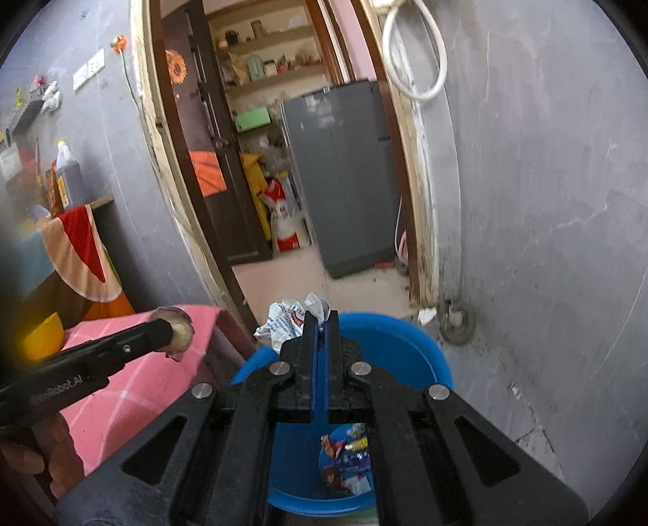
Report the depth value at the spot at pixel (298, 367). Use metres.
About 0.08 metres.
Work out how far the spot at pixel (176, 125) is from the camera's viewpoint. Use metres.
About 0.61 metres.
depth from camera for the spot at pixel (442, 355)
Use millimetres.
The camera is 227 millimetres from the spot at pixel (442, 355).
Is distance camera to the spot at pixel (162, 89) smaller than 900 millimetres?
Yes
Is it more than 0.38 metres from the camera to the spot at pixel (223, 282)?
Yes
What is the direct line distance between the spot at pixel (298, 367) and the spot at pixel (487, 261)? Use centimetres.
Straight line: 70 centimetres.
